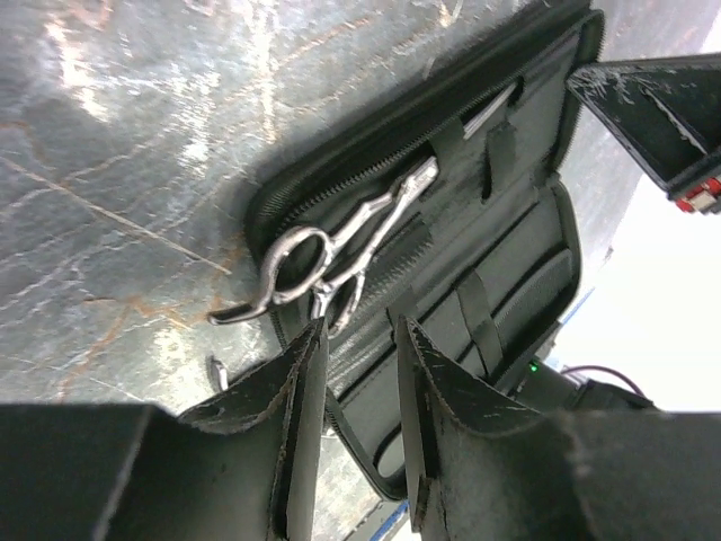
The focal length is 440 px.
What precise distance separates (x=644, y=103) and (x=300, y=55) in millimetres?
195

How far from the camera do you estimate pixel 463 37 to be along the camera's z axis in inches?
6.66

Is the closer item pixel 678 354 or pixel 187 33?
pixel 187 33

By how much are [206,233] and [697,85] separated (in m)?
0.236

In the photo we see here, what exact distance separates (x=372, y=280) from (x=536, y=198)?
0.518 ft

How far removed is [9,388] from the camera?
0.340 ft

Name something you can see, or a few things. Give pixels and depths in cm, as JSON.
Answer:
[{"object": "case", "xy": [496, 242], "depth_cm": 27.2}]

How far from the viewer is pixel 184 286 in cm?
12.7

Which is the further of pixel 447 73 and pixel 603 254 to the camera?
pixel 603 254

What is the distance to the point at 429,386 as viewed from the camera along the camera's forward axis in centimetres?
8.9

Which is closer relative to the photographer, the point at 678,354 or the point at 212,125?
the point at 212,125

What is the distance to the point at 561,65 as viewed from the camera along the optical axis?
221mm

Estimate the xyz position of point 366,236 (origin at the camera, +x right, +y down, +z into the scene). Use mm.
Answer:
(0, -13, 165)

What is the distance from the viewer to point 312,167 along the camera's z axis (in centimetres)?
12.9

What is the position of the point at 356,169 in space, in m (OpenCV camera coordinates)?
(-0.003, -0.032, 0.138)

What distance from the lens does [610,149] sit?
40.8 cm

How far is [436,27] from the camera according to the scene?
0.155m

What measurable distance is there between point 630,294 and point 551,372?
1.003 feet
